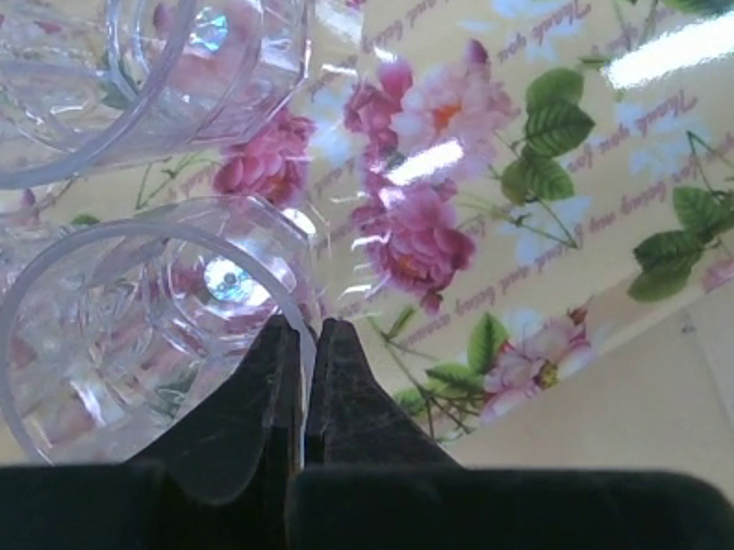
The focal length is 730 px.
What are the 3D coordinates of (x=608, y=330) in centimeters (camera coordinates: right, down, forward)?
(6.5, 1.5, 19.9)

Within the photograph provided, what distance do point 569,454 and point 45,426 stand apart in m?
0.15

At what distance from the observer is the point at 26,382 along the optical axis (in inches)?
7.99

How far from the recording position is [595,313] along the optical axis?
199 mm

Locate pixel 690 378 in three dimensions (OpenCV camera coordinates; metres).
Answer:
(0.087, 0.028, 0.199)

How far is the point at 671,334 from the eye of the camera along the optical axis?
0.652 ft

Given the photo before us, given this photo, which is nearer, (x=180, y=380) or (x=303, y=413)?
(x=303, y=413)

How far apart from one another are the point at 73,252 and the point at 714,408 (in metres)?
0.18

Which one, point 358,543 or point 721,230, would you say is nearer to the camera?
point 358,543

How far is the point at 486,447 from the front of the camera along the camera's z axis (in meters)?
0.22

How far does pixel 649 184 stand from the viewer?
19.0 centimetres

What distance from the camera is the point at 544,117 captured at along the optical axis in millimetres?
193

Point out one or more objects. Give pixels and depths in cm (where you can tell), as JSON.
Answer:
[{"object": "tray", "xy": [634, 130], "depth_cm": 18.9}, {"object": "glass", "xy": [145, 334]}]

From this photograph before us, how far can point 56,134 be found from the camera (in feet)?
0.71

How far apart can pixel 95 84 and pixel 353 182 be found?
0.08 metres

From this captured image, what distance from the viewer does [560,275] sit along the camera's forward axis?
0.20 metres

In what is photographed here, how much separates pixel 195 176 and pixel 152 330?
48mm
